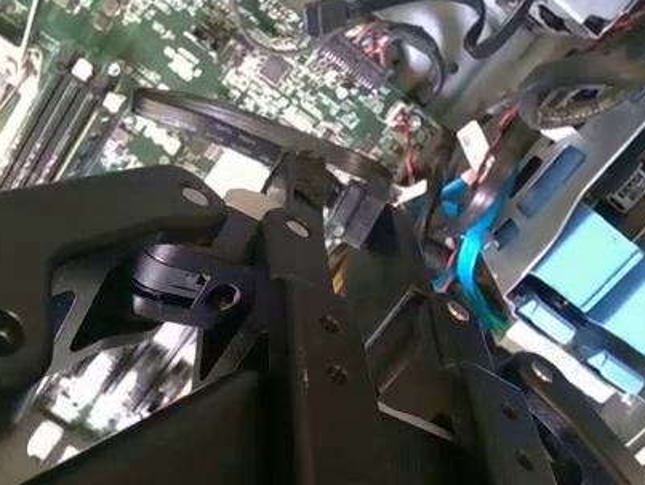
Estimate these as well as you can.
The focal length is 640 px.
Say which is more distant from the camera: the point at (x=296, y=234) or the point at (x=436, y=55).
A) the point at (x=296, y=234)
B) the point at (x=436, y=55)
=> B) the point at (x=436, y=55)
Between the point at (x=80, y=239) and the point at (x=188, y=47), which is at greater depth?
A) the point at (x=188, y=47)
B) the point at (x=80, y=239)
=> A) the point at (x=188, y=47)
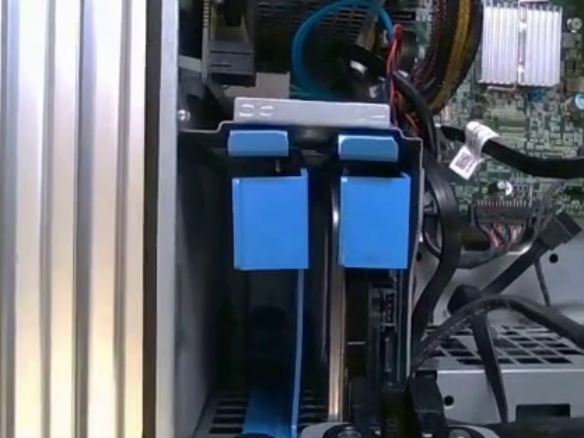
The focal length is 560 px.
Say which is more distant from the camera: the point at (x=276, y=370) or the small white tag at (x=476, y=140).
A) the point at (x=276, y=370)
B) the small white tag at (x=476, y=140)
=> A) the point at (x=276, y=370)
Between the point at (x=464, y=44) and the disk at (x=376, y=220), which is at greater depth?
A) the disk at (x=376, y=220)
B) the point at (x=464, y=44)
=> B) the point at (x=464, y=44)
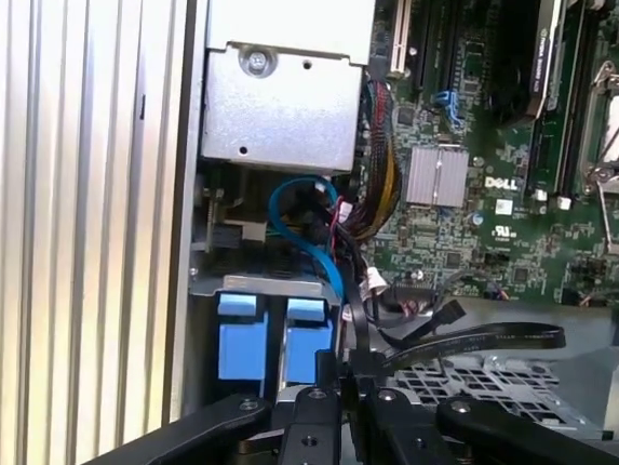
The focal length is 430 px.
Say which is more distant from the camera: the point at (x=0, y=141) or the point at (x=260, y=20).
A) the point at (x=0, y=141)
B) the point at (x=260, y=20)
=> A) the point at (x=0, y=141)
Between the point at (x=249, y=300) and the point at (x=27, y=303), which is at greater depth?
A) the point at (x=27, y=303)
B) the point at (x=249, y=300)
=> A) the point at (x=27, y=303)
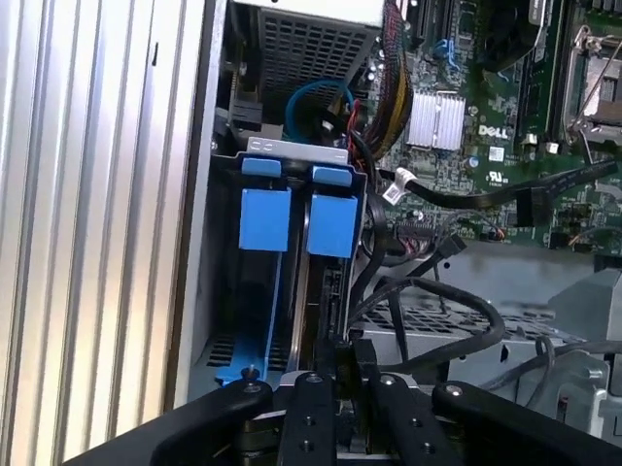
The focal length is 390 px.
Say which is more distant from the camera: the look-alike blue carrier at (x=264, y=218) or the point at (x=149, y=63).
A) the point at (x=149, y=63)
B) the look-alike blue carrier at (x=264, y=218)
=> A) the point at (x=149, y=63)
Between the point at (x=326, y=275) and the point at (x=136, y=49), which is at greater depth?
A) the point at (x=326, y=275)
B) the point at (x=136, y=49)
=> B) the point at (x=136, y=49)
